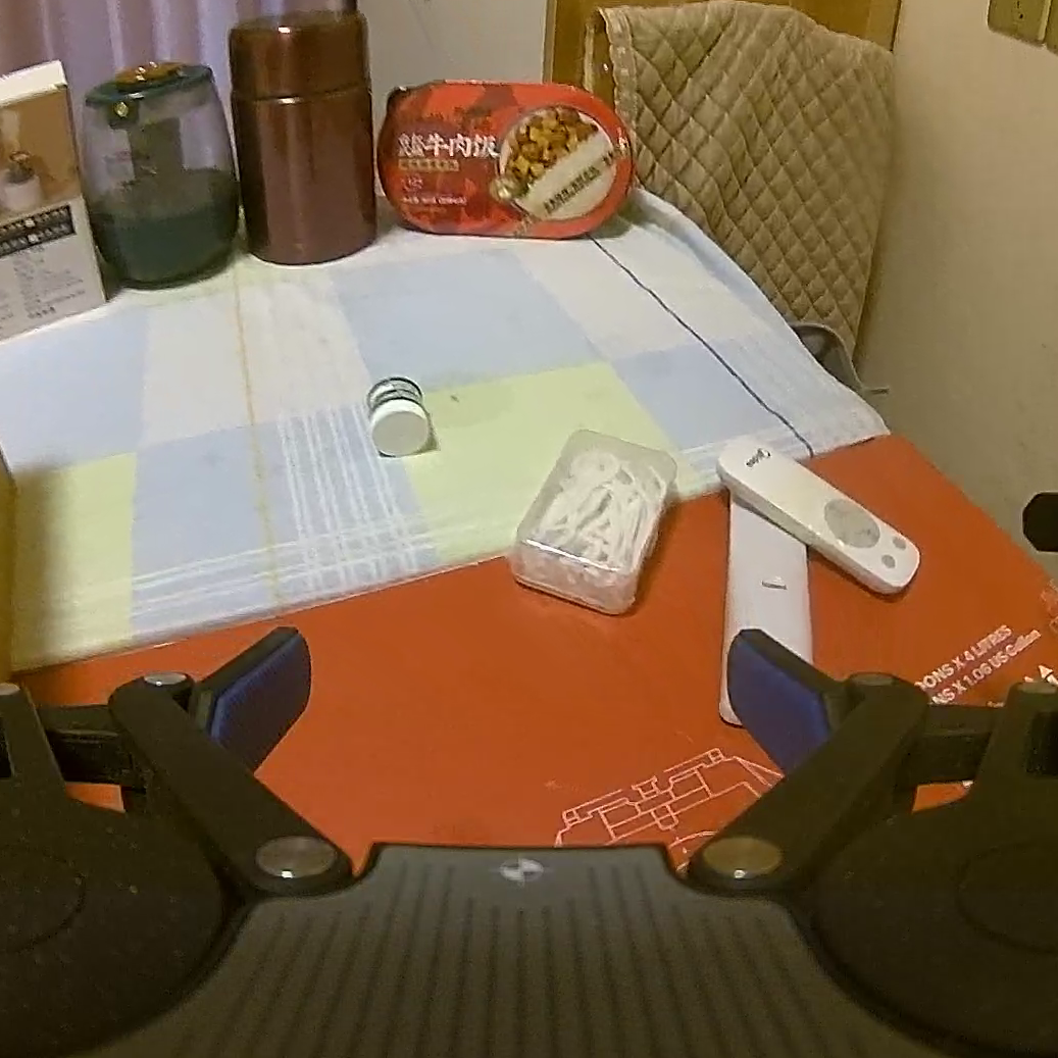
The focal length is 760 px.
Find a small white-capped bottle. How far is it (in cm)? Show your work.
Location: (400, 418)
Edge pixels: (388, 377), (408, 456)
Size in pixels = √((408 - 388)² + (456 - 377)²) = 81 px
Actual size ≈ 4.4 cm
Depth = focal length · actual size / size in pixels = 760 · 4.4 / 81 = 41.3 cm
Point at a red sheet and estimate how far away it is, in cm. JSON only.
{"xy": [439, 724], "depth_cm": 28.7}
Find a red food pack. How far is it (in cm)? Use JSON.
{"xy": [505, 158], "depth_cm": 59.5}
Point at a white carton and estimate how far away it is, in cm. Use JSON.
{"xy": [0, 199], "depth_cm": 42.6}
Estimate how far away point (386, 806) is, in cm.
25.7
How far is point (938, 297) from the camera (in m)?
0.888
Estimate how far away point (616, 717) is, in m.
0.292
